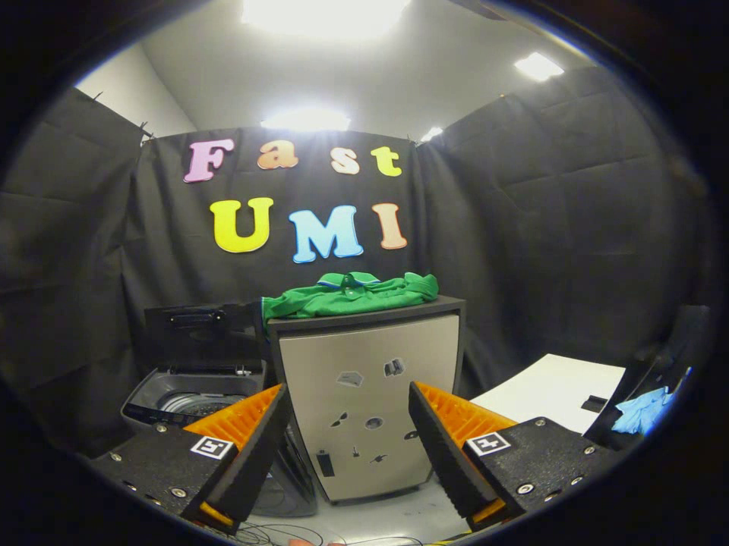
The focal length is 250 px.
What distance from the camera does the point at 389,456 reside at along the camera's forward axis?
496mm

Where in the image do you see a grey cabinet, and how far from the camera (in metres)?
[368, 402], 0.457 metres

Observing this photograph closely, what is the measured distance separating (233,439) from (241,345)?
65.8cm

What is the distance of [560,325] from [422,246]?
3.059 feet

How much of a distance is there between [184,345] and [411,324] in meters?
0.656

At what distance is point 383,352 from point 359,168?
4.284 ft

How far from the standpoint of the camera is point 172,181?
3.054ft

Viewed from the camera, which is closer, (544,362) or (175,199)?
(544,362)

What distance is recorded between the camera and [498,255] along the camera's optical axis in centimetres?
105.6

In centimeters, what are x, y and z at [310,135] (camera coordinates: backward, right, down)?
(-130.5, -32.5, -99.5)

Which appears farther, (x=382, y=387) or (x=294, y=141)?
(x=294, y=141)

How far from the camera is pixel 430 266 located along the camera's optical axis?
1447 millimetres

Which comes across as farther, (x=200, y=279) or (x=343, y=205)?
(x=343, y=205)

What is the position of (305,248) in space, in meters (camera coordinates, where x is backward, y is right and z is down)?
(-1.245, -0.300, -0.147)

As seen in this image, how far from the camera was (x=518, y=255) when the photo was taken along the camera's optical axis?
0.961 meters

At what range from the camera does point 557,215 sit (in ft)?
2.496

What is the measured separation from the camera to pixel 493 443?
2.44 inches

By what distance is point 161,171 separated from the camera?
0.887 m
